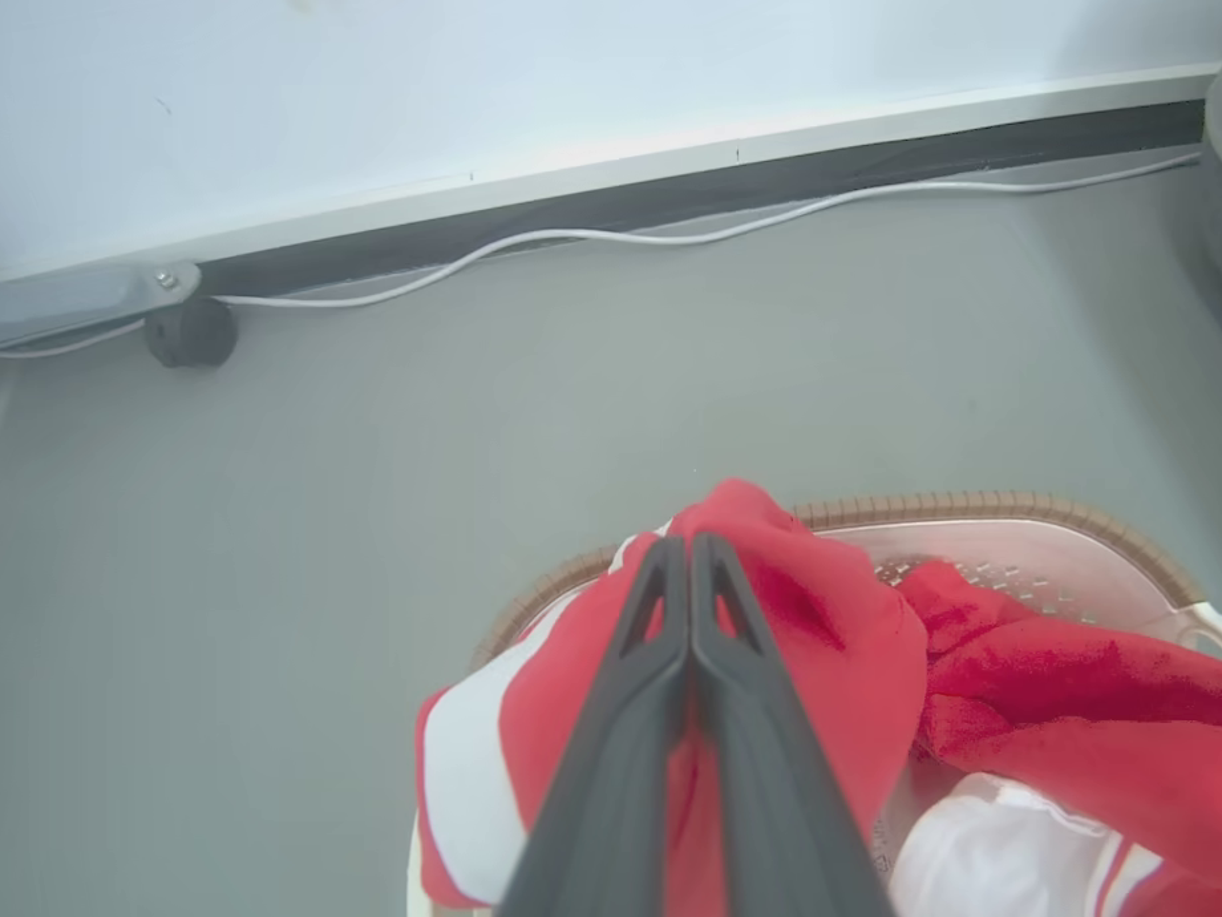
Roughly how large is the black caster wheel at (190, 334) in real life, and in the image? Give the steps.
Real span: about 5.2 cm
Opposite edges: (190, 301), (190, 366)
Span in pixels = 366 - 301 = 65 px
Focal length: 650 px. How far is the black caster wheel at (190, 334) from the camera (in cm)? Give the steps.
Depth = focal length * real span / span in pixels = 650 * 5.2 / 65 = 52.0 cm
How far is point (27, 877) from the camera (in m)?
0.373
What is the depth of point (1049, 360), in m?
0.475
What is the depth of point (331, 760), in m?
0.391
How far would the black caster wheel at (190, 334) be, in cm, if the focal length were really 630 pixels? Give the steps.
Depth = focal length * real span / span in pixels = 630 * 5.2 / 65 = 50.4 cm
